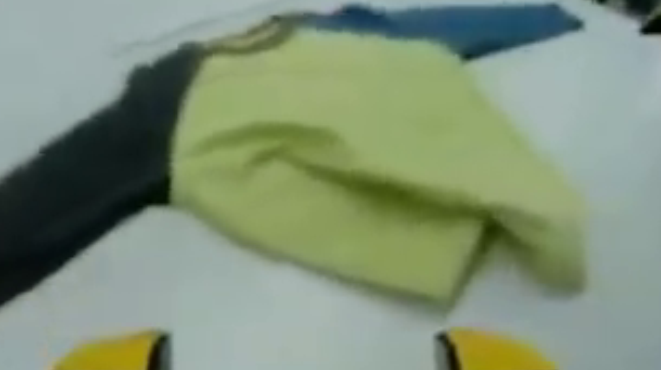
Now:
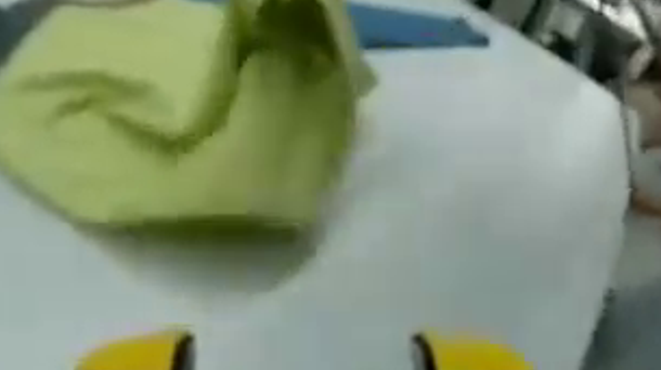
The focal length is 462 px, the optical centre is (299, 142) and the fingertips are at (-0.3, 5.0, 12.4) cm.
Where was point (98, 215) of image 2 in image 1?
[328, 261]
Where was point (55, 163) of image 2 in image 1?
[269, 216]
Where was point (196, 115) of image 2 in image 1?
[377, 151]
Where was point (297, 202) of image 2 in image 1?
[481, 218]
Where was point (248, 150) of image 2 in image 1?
[440, 182]
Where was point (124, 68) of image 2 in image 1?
[295, 113]
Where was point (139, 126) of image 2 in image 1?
[331, 169]
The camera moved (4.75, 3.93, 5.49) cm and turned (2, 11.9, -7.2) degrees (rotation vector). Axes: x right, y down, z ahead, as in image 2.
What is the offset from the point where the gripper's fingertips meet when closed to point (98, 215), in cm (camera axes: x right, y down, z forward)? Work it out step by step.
In image 1: (328, 261)
Lens distortion: too large to triangulate
Estimated depth ≈ 21.5 cm
Right of the camera ≈ -10.1 cm
Down from the camera ≈ 3.7 cm
From the fingertips = (right, down, depth) − fingertips = (-10.1, 3.7, 21.5) − (-0.3, 5.0, 12.4) = (-9.8, -1.3, 9.1) cm
Between the fingers? no
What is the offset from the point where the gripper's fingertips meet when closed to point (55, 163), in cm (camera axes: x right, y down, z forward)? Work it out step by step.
In image 1: (269, 216)
Lens distortion: too large to triangulate
Estimated depth ≈ 23.0 cm
Right of the camera ≈ -13.5 cm
Down from the camera ≈ 1.1 cm
From the fingertips = (right, down, depth) − fingertips = (-13.5, 1.1, 23.0) − (-0.3, 5.0, 12.4) = (-13.2, -3.9, 10.6) cm
Between the fingers? no
